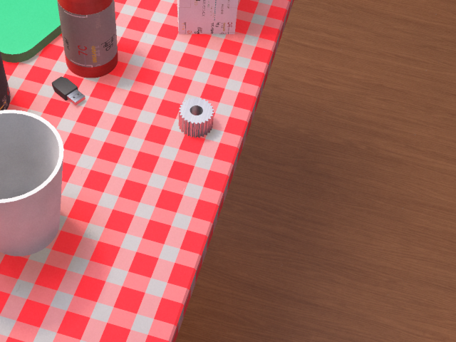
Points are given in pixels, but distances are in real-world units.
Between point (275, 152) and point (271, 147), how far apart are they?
0.01 metres

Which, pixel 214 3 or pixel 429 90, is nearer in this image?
pixel 214 3

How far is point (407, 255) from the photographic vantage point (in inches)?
53.62

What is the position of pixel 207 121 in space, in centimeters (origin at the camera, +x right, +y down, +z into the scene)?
(-1.8, -4.4, 68.7)

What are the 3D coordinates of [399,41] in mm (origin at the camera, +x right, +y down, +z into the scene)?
(378, -285, 1689)

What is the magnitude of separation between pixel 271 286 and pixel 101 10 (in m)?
0.74

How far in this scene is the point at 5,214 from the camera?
1.795 feet

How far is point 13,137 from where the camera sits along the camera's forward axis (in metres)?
0.60

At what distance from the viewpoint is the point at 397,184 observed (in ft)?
4.77

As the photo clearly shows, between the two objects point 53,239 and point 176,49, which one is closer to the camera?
point 53,239

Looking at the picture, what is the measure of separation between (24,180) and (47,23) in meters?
0.21

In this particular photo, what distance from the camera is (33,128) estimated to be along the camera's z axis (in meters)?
0.59

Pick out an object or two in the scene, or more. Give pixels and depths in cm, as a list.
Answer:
- USB stick [68, 90]: 71.2 cm

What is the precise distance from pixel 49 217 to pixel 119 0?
1.000 feet

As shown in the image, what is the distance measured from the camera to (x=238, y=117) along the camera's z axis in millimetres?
718

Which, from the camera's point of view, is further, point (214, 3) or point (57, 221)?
point (214, 3)

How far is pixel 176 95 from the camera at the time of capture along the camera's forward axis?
72.9cm

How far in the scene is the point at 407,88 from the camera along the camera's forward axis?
1606 mm
